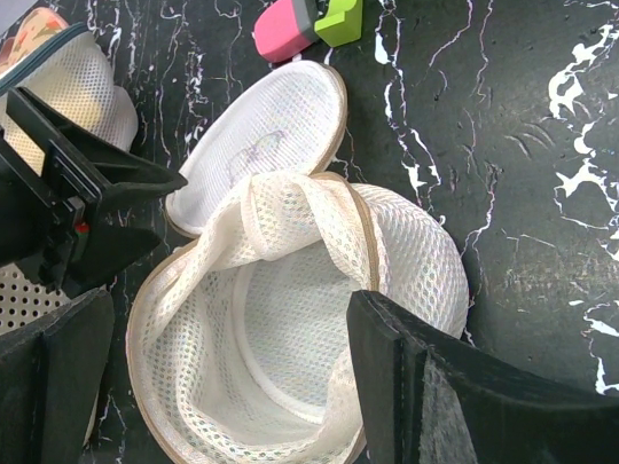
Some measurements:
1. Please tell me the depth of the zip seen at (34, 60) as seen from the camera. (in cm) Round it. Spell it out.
forty-three centimetres
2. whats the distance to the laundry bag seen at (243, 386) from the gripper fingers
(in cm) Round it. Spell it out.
seventeen centimetres
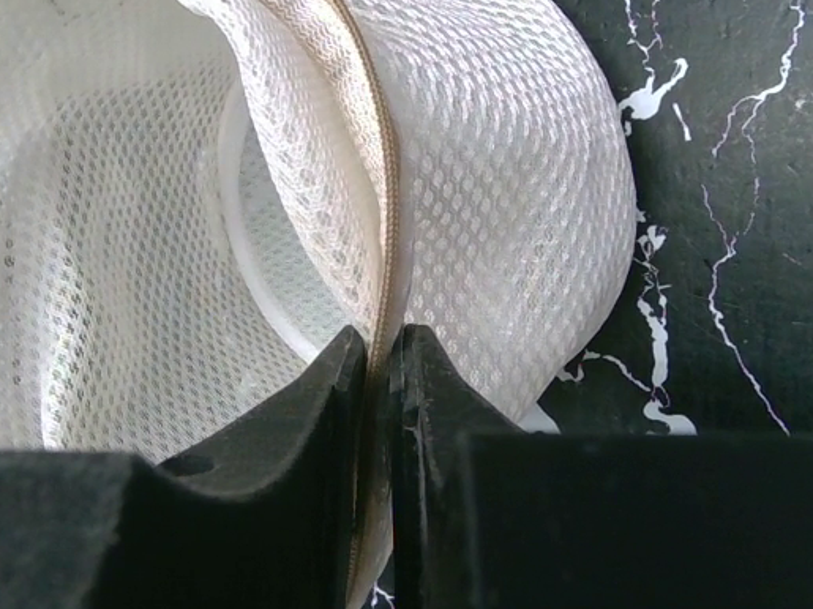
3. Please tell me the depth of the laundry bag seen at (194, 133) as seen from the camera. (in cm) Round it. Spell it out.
twenty centimetres
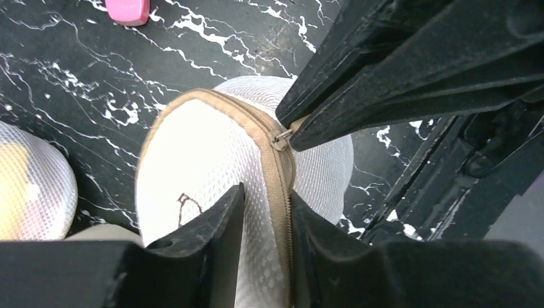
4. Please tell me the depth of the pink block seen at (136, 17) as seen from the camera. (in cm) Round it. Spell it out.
thirty centimetres
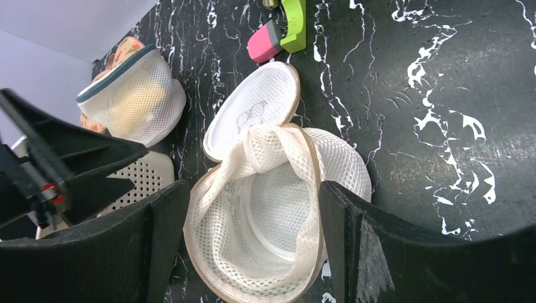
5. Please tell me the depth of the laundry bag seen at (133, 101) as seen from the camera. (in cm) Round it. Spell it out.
forty-five centimetres
